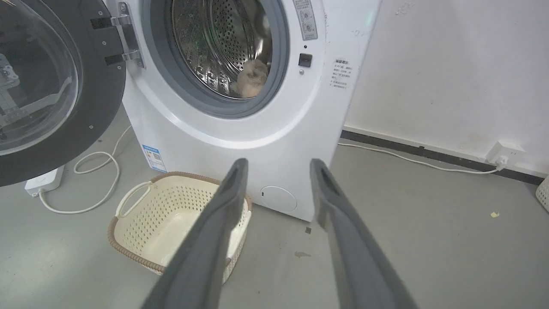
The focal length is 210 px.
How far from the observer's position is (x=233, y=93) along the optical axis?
0.758m

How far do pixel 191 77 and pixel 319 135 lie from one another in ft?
1.257

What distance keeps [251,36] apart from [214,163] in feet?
1.582

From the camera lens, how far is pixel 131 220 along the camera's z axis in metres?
0.515

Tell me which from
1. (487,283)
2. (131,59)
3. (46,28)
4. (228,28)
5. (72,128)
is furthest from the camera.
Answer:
(228,28)

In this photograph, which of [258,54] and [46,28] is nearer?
[46,28]

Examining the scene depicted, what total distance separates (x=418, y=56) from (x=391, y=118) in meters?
0.256

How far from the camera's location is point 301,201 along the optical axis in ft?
1.944

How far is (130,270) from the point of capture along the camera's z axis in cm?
52.9

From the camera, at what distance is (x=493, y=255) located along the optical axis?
1.985 ft

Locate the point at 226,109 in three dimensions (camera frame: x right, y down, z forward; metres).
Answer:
(-0.115, -0.106, 0.512)

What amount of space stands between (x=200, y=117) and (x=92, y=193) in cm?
51.7

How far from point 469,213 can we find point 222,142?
89.3cm

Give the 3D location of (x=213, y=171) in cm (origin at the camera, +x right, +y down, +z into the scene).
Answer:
(-18.2, 5.6, 64.2)

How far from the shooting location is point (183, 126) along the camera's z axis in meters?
0.583

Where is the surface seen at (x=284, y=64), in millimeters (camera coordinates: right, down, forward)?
(22, -168, 397)

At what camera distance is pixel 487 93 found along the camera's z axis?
734 millimetres

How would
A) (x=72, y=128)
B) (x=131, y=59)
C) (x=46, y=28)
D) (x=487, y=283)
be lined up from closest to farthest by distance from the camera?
(x=46, y=28), (x=72, y=128), (x=131, y=59), (x=487, y=283)

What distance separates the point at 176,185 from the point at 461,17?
1.036 m

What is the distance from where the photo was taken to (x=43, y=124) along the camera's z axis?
1.178 ft

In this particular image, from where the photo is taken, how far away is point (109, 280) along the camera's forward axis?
508 millimetres

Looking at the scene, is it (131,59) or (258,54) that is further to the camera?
(258,54)

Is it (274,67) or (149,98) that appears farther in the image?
(149,98)
